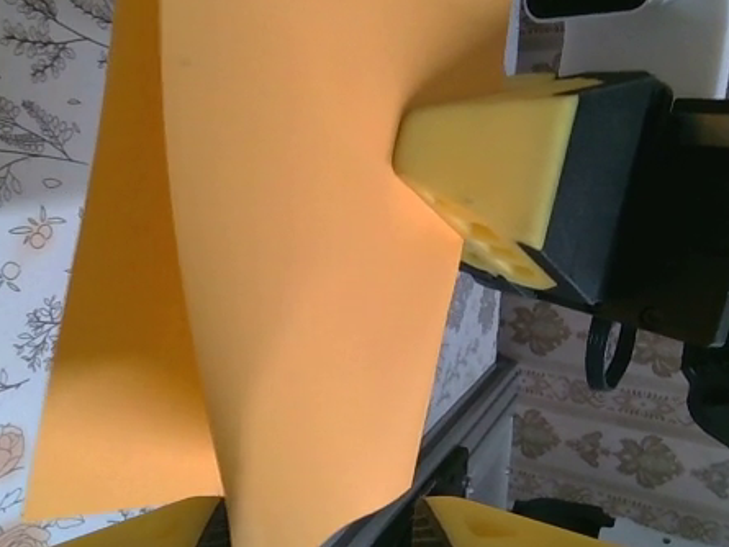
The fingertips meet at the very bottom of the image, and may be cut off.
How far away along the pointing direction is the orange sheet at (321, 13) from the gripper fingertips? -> Close to 65 millimeters.
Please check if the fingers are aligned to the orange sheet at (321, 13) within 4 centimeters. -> No
